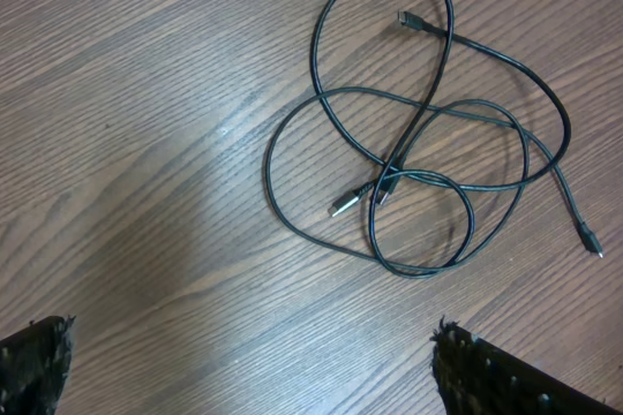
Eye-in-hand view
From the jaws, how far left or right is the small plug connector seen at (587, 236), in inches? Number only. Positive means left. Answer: -13.0
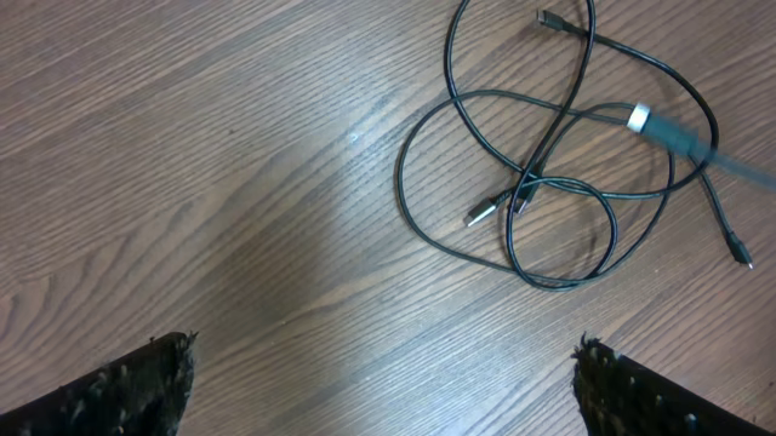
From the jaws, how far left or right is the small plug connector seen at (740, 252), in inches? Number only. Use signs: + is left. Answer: -13.1
